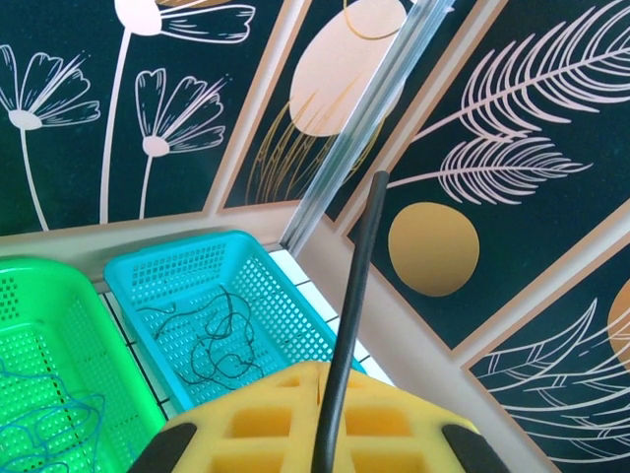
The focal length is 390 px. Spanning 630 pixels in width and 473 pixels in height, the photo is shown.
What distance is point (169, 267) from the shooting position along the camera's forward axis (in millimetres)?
612

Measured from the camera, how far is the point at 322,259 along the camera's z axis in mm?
901

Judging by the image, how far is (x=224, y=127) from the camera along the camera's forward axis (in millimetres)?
570

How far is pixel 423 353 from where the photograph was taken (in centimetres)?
75.9

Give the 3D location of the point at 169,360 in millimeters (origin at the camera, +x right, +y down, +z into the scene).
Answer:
(-212, 179, 573)

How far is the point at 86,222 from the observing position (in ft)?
1.759

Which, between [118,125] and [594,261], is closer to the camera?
[118,125]

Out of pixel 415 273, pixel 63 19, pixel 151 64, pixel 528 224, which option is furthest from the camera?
pixel 415 273

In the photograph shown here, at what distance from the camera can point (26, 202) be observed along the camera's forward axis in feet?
1.507

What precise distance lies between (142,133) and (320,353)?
41.3 centimetres

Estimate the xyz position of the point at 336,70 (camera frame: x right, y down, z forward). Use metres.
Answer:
(0.037, -0.272, 0.628)

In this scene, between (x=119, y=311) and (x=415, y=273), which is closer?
(x=119, y=311)

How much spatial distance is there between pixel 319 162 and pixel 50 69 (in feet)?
1.633

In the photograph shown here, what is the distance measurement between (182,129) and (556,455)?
2.507 ft

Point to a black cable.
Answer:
(353, 296)

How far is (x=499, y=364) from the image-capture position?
665 millimetres

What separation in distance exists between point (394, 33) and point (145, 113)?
42.8cm

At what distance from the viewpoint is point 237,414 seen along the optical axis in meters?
0.070
